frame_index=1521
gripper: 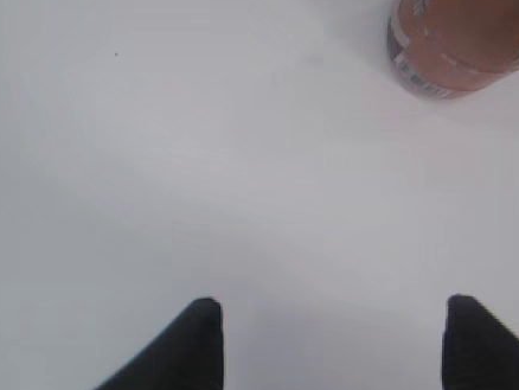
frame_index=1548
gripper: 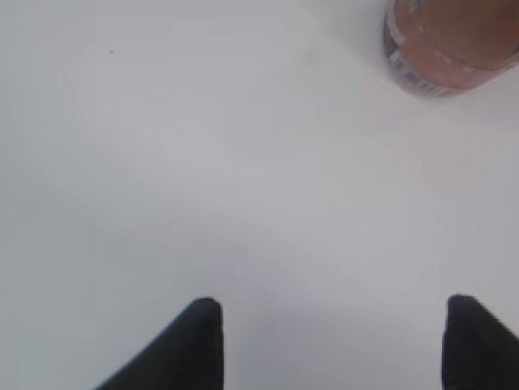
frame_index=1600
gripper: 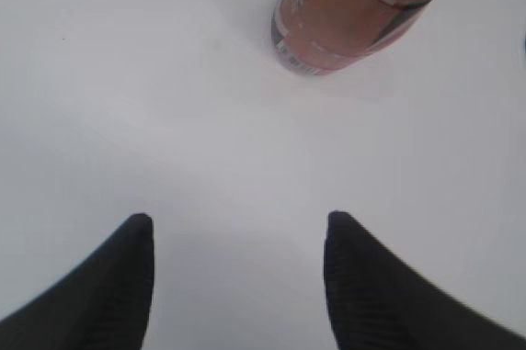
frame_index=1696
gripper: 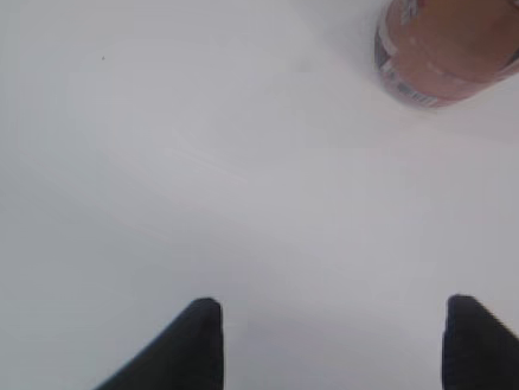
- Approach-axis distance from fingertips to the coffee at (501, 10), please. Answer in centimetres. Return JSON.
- {"value_cm": 8.8}
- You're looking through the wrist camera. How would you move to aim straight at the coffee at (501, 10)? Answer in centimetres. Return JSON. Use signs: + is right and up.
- {"right_cm": 5.2, "up_cm": 5.9}
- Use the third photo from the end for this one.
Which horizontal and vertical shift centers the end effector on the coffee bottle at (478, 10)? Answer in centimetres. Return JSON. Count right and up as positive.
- {"right_cm": 4.7, "up_cm": 5.8}
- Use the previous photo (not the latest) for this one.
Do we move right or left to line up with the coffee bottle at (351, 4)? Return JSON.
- {"value": "right"}
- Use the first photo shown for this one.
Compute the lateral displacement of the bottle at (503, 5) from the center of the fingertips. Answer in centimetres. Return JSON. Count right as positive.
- {"right_cm": 5.3}
